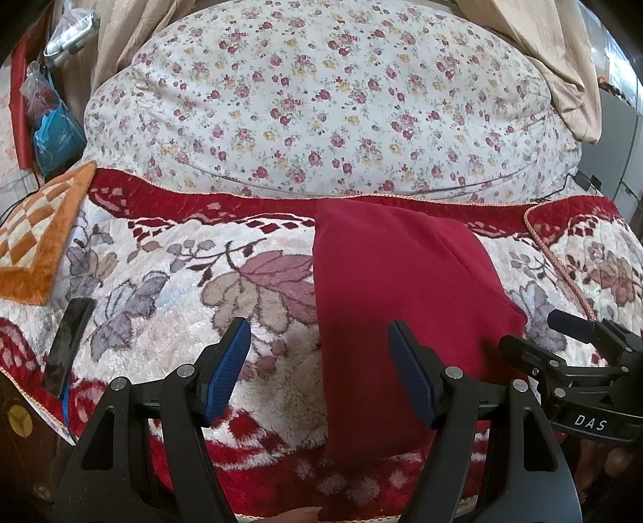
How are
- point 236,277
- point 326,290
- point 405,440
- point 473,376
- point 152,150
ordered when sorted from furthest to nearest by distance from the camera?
point 152,150 → point 236,277 → point 326,290 → point 473,376 → point 405,440

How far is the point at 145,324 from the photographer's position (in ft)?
0.72

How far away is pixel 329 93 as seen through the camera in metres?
0.43

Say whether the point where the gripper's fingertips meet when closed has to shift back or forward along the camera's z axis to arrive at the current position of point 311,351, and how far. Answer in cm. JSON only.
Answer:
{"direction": "forward", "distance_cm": 8.7}

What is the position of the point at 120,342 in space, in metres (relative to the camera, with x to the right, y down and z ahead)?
(-0.214, 0.085, 0.193)

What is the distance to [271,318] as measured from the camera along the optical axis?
0.24 metres

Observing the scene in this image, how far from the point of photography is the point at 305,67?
1.331 ft

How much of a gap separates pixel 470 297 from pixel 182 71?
71.9 centimetres

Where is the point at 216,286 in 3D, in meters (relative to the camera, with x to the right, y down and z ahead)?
(-0.118, 0.026, 0.270)

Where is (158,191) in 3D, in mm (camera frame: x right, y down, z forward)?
(-361, -163, 458)

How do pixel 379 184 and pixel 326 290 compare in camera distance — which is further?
pixel 379 184

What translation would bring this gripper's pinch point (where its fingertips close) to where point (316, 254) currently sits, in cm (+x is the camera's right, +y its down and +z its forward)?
(-0.2, -4.3, 10.4)

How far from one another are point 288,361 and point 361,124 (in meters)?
0.46

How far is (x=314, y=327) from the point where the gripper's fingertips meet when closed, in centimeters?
10.8

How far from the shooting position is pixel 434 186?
475mm

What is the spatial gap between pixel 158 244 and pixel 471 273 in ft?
1.43

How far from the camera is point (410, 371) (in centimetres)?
8.5

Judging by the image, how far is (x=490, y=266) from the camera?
21.3 centimetres

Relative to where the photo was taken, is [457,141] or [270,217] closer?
[270,217]

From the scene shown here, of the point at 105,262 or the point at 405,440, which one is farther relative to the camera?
the point at 105,262

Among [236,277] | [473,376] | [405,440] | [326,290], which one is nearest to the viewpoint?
[405,440]

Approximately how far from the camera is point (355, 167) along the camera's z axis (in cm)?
47.0

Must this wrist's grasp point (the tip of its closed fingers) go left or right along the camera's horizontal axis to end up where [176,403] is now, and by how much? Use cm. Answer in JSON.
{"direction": "left", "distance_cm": 4.3}

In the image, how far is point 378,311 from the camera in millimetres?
176

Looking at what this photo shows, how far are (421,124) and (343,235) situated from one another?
0.41 metres

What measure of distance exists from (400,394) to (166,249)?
33.9cm

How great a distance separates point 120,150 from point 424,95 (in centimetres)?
78.3
